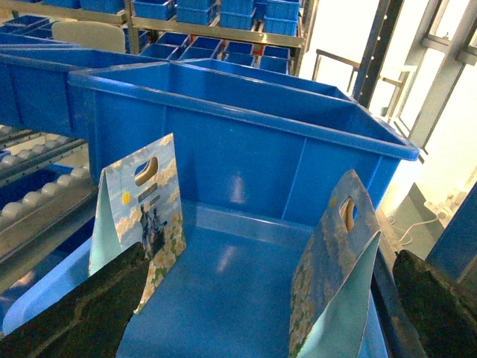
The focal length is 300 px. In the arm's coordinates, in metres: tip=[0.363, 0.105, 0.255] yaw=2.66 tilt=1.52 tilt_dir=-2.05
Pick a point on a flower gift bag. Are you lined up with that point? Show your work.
Flower gift bag: pixel (138, 209)
Spot straight below the gripper: below the picture
Offset right in the picture ≈ -0.103 m
Offset up in the picture ≈ 0.150 m
Picture right, in the arm's axes = (cos(yaw), sin(yaw)) = (cos(2.66), sin(2.66)) = (-0.886, 0.463)
Picture up, in the arm's axes = (-sin(yaw), cos(yaw)) = (-0.463, -0.886)
Move = offset right × picture right + offset up × picture up = -0.103 × (-0.886, 0.463) + 0.150 × (-0.463, -0.886) = (0.022, -0.181) m
Goal = tip + move = (0.363, 0.105) + (0.022, -0.181) = (0.385, -0.076) m
Distance to move = √(0.022² + (-0.181)²) = 0.182 m
Lined up (within 0.02 m)? 0.182 ≥ 0.02, so no
